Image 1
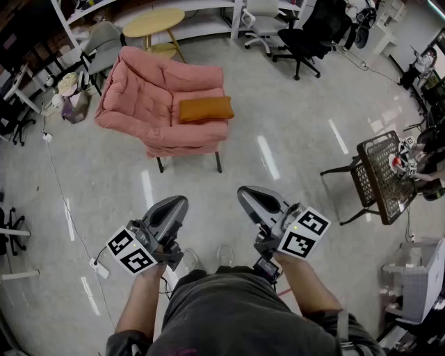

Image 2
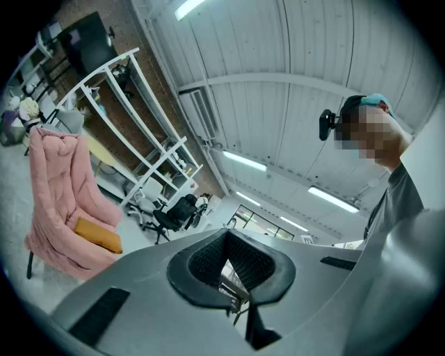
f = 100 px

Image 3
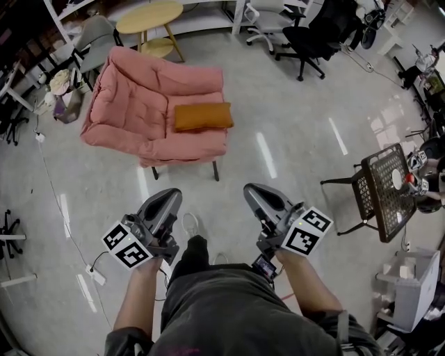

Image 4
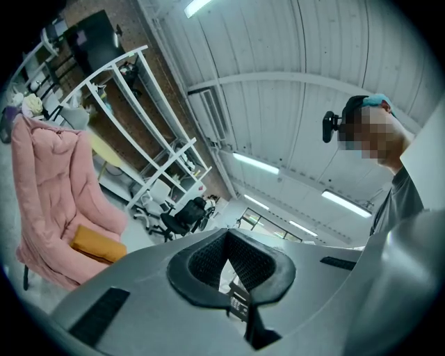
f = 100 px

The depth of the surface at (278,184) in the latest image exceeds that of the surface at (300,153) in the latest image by 1.24 m.
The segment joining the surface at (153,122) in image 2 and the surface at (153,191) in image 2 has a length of 1.66 m.
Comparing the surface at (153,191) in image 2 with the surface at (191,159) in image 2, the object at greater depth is the surface at (191,159) in image 2.
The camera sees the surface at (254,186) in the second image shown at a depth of 4.17 m.
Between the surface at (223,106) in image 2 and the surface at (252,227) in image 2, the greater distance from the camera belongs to the surface at (252,227) in image 2.
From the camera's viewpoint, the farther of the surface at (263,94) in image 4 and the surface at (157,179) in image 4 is the surface at (157,179) in image 4.
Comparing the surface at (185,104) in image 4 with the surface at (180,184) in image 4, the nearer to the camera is the surface at (185,104) in image 4.
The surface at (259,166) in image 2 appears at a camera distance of 2.37 m.
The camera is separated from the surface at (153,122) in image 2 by 2.12 m.
